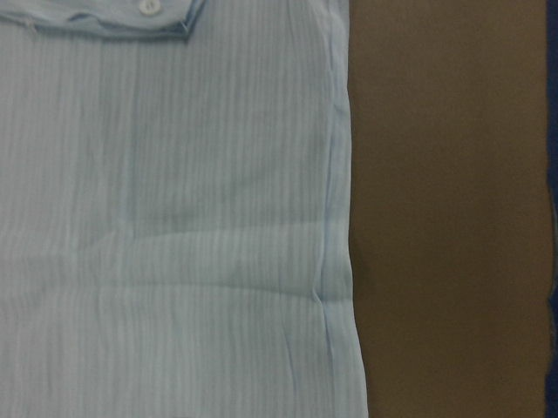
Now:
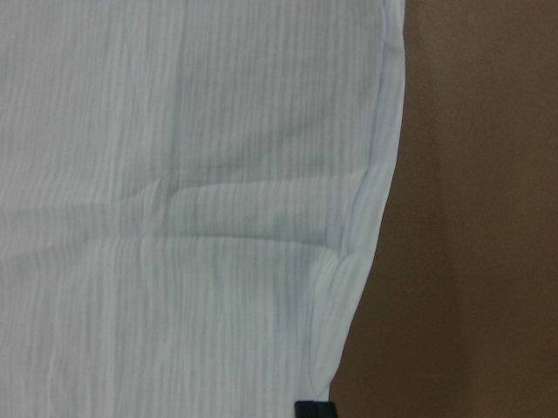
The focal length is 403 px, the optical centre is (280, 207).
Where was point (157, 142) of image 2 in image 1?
[113, 192]
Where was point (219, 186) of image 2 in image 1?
[175, 236]
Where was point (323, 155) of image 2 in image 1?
[273, 205]
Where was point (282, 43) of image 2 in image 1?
[233, 97]
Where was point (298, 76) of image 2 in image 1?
[249, 128]
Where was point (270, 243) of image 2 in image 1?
[226, 290]
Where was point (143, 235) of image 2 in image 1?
[101, 285]
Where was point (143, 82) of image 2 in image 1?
[97, 132]
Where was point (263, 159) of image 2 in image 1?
[217, 209]
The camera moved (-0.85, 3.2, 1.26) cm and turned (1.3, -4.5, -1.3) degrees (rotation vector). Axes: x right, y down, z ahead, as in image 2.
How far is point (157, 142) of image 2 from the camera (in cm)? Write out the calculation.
Same point in image 1: (113, 192)
Lens distortion: small
Without the rotation = (113, 192) rotated by (-1.3, 4.5, 1.3) degrees = (149, 198)
Disparity in y = 198 - 142 = 56 px
Pixels from centre = 198 - 207 = -9 px
Depth = (focal length · move down - pixels from centre · move ahead) / disparity = (403 · 3.2 - (-9) · 1.26) / 56 = (1289.6 - (-11.34)) / 56 = 1300.94 / 56 = 23.2 cm
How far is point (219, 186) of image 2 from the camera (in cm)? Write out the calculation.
Same point in image 1: (175, 236)
Lens distortion: small
Without the rotation = (175, 236) rotated by (-1.3, 4.5, 1.3) degrees = (207, 243)
Disparity in y = 243 - 186 = 57 px
Pixels from centre = 243 - 207 = 36 px
Depth = (focal length · move down - pixels from centre · move ahead) / disparity = (403 · 3.2 - 36 · 1.26) / 57 = (1289.6 - 45.36) / 57 = 1244.24 / 57 = 21.8 cm
